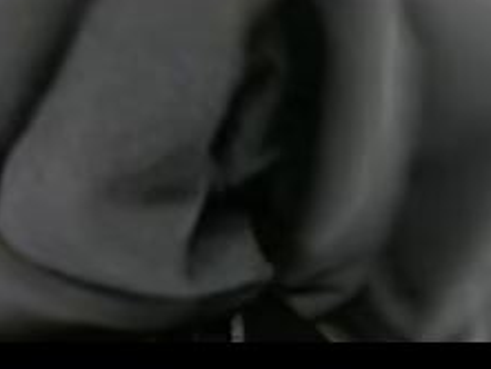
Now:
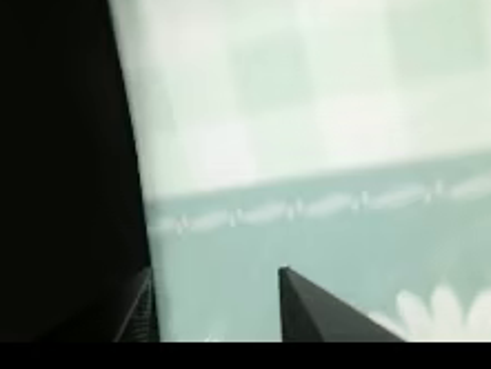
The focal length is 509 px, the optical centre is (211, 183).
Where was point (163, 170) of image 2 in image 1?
out of view
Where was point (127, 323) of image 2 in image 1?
on the gripper
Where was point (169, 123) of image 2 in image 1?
out of view
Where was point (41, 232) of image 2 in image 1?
out of view
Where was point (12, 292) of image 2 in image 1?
out of view
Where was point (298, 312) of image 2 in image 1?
on the gripper
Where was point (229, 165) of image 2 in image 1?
out of view
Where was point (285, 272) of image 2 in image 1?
on the gripper
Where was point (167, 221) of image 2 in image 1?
out of view
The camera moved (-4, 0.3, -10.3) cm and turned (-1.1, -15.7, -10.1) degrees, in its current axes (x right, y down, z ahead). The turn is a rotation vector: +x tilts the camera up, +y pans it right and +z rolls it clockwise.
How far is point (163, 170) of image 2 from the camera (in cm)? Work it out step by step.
Same point in image 1: out of view, so can't triangulate
Estimated depth ~ 33.3 cm
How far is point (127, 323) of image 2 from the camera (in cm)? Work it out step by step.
Same point in image 1: it moves with the camera, so can't triangulate
Estimated depth ~ 15.0 cm
